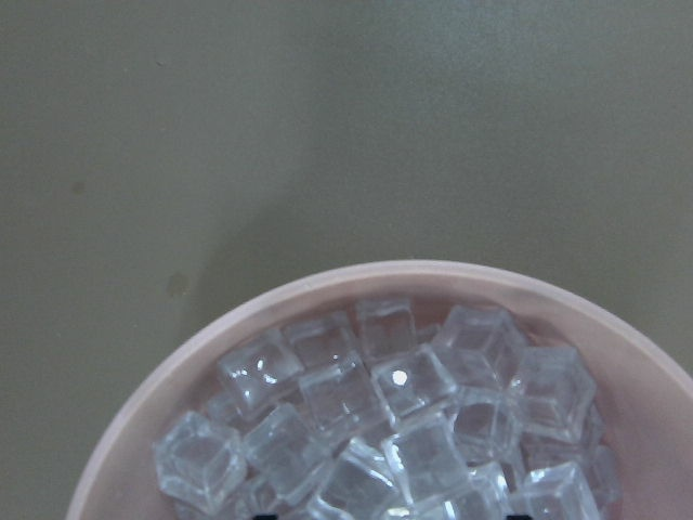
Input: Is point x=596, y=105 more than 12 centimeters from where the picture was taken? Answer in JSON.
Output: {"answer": true}
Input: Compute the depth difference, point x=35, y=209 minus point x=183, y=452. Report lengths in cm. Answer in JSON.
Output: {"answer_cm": 6.8}
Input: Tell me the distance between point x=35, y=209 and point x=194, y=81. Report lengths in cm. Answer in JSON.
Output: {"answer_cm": 9.7}
